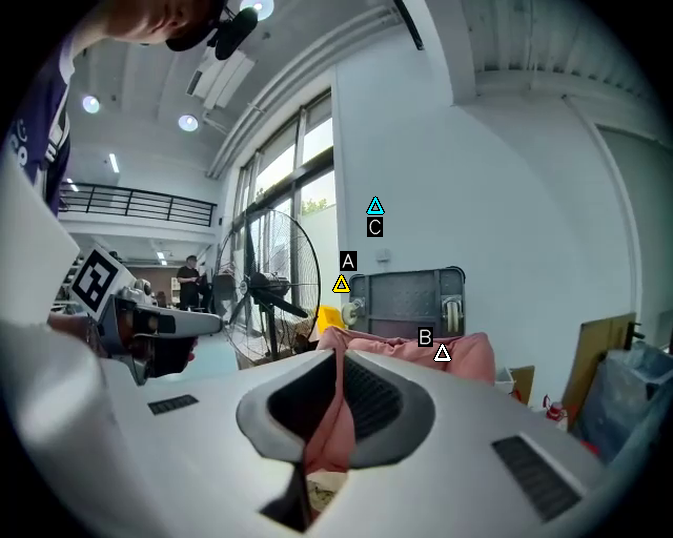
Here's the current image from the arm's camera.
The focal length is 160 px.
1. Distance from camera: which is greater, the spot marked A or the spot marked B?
spot marked A
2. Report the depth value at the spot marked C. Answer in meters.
1.181
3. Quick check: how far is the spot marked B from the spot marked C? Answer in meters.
1.077
